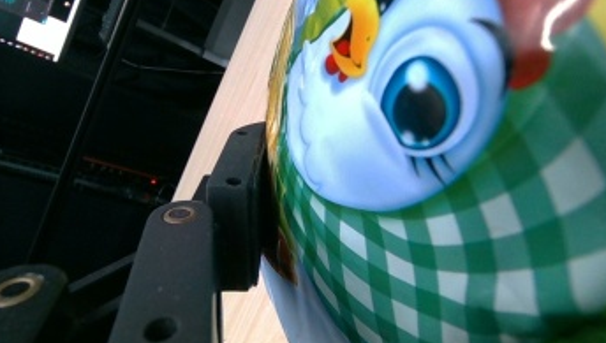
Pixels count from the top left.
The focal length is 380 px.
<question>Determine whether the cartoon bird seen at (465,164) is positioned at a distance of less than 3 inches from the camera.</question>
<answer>Yes</answer>
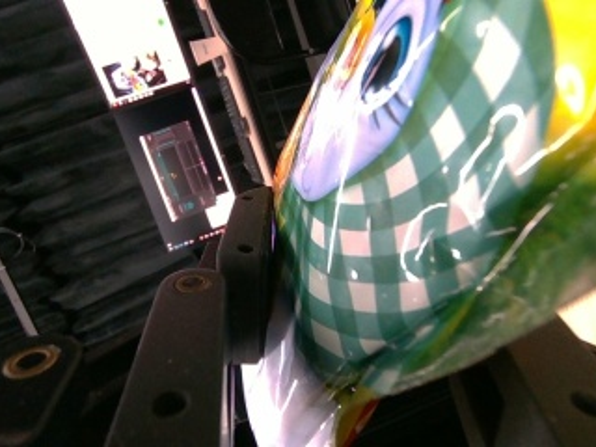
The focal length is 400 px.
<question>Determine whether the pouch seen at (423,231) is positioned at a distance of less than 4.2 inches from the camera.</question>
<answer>Yes</answer>
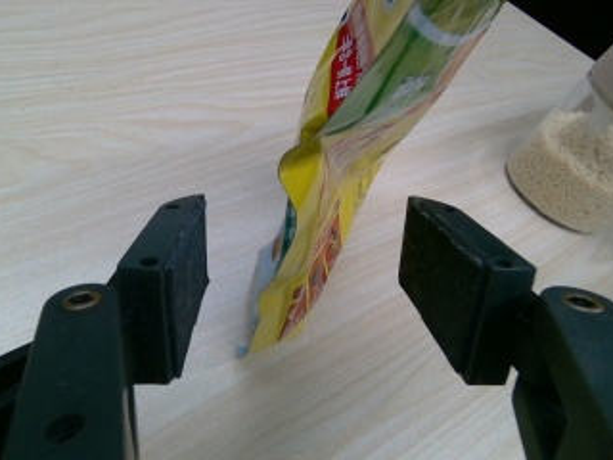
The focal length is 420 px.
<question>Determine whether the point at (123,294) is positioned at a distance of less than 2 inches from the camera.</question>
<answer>No</answer>
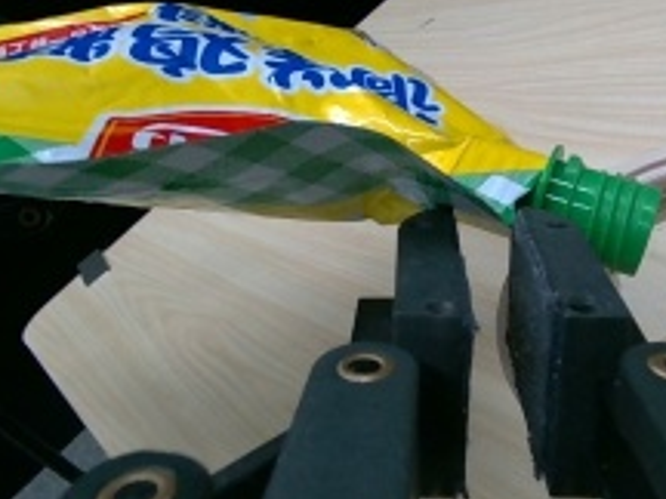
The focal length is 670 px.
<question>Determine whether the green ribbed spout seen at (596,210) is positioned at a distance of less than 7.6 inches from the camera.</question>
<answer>Yes</answer>
